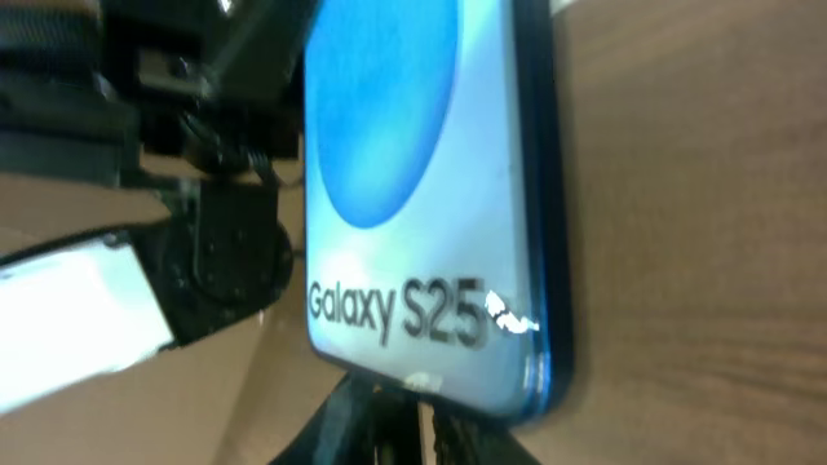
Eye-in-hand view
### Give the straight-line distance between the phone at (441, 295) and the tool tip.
1.7 in

